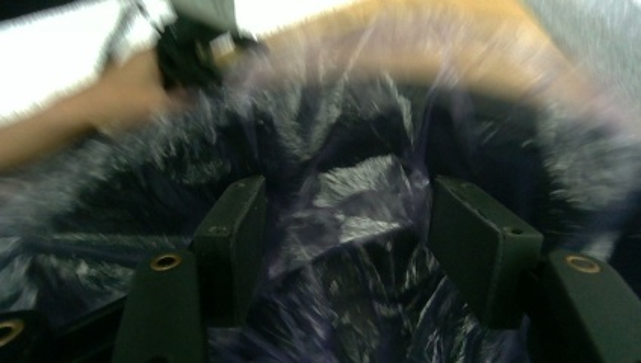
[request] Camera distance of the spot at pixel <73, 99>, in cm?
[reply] 30.8cm
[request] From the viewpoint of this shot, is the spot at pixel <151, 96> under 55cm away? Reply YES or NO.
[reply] YES
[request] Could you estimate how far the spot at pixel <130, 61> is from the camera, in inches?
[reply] 12.6in
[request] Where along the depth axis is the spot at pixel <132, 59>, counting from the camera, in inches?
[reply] 12.7in
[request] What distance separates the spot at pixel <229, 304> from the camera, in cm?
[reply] 7.6cm
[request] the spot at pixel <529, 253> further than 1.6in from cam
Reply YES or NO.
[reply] YES
